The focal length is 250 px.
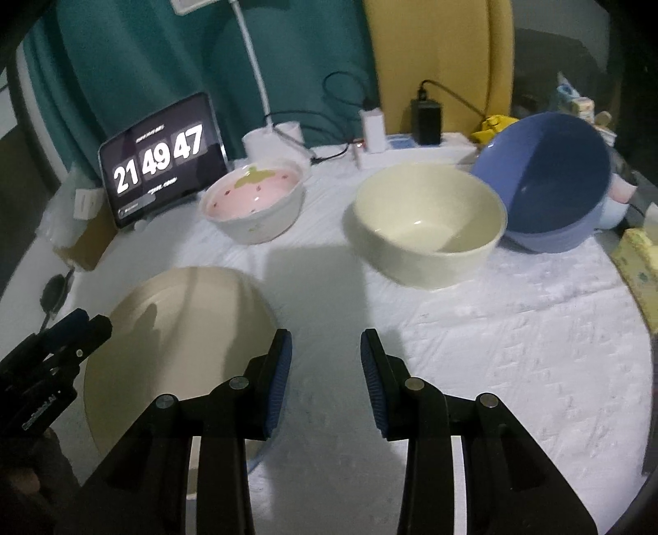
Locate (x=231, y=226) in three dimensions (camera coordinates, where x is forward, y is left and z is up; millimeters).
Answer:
(228, 90, 40)

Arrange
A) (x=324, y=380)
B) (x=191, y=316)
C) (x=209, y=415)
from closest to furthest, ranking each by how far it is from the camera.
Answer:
(x=209, y=415)
(x=324, y=380)
(x=191, y=316)

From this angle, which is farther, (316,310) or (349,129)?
(349,129)

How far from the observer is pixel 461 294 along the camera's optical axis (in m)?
0.190

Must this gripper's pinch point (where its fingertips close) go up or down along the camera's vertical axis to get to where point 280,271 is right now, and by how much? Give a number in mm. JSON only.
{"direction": "up", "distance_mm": 33}

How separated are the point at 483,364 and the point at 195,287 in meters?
0.250

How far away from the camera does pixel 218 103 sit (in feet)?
1.178

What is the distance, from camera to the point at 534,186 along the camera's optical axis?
0.205m

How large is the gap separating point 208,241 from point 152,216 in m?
0.185

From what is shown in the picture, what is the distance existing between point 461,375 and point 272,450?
0.141 meters

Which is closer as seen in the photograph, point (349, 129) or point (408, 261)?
point (408, 261)

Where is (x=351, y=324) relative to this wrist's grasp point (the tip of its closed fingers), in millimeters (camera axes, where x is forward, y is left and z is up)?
(64, -19, -7)

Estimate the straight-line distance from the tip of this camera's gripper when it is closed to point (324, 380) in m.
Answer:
0.058

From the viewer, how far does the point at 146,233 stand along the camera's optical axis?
0.346 metres

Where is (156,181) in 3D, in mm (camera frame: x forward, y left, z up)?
(345, 290, 148)

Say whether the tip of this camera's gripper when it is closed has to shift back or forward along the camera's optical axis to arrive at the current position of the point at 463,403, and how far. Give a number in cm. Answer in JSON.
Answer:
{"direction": "back", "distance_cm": 6.4}

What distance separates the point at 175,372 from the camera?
17.6cm

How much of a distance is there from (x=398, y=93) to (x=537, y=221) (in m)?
0.272

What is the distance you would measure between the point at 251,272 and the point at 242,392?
187mm

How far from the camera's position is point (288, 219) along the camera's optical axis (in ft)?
0.852

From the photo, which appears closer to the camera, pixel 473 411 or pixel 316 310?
pixel 473 411

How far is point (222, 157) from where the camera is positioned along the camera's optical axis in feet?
1.178

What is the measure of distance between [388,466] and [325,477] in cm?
4.0

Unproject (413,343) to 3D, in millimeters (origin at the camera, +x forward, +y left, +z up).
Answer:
(174, -64, -55)

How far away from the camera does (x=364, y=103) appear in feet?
0.978

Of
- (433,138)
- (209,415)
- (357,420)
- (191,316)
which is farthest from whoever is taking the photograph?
(433,138)

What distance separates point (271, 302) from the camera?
221mm
